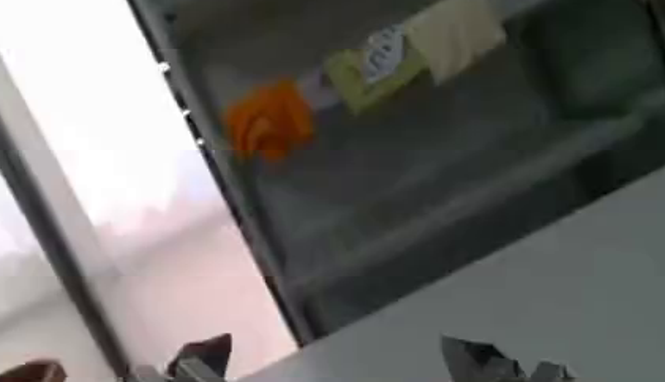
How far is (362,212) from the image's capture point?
5.001ft

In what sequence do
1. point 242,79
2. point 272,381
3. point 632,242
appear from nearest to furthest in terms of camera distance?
1. point 632,242
2. point 272,381
3. point 242,79

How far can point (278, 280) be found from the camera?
3.475 ft

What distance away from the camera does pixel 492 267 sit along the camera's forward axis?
0.62 meters

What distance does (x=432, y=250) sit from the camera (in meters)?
1.54

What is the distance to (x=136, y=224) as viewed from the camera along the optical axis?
5.571 feet

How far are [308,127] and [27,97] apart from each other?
1076 millimetres

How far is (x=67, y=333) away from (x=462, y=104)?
4.933 feet

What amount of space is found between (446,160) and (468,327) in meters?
1.08

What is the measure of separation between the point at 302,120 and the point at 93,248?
3.262 feet

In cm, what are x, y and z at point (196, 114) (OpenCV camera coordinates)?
(-27.0, -15.1, 102.8)

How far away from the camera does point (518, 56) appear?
1.55 m

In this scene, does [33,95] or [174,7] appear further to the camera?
[33,95]

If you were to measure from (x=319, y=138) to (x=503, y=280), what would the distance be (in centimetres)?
98.6

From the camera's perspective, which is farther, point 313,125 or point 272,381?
point 313,125

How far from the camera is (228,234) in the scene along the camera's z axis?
1.71 meters

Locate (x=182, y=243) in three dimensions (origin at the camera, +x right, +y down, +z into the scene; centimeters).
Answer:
(-50.2, 17.7, 171.1)

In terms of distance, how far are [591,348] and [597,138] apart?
0.95 meters

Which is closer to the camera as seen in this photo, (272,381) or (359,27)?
(272,381)

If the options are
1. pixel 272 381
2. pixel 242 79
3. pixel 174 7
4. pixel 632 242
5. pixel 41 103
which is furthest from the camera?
pixel 41 103

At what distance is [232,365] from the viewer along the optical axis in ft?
5.76

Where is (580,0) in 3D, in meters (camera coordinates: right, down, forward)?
(0.585, -0.449, 1.286)

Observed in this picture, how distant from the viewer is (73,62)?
1639 millimetres
